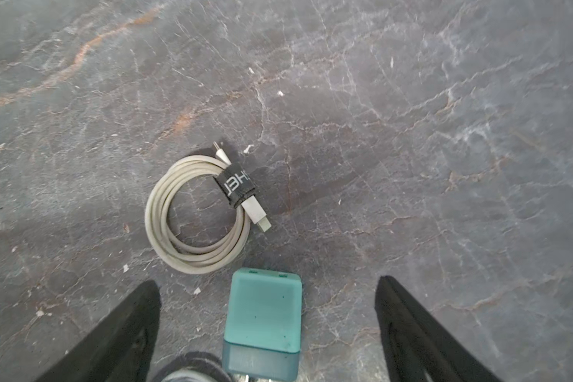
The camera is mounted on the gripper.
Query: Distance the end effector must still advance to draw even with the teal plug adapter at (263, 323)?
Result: Approx. 1.0 in.
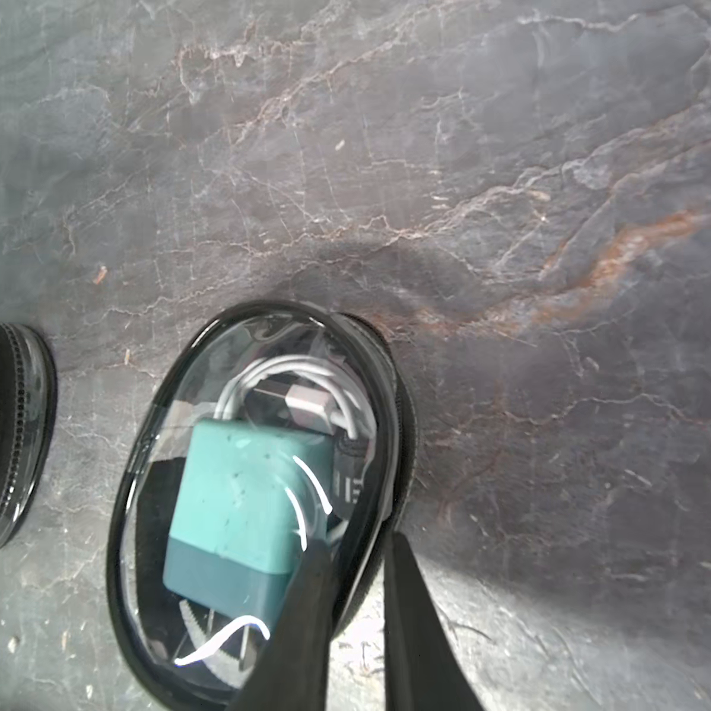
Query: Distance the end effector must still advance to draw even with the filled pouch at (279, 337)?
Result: Approx. 1.5 in.
